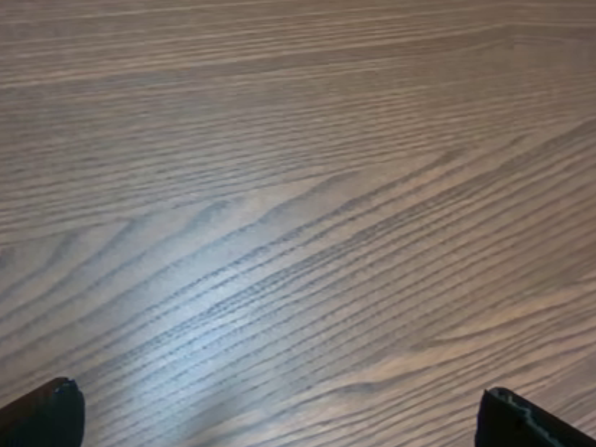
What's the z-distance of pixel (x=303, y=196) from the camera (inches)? It's about 11.8in away.
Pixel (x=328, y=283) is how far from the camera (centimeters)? 28.6cm.
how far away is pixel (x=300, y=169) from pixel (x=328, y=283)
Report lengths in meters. About 0.075m, straight-line.
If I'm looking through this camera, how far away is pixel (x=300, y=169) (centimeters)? Pixel (x=300, y=169) sits about 30.4cm away.
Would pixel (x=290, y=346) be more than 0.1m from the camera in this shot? Yes
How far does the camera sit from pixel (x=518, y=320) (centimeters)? 32.5cm.
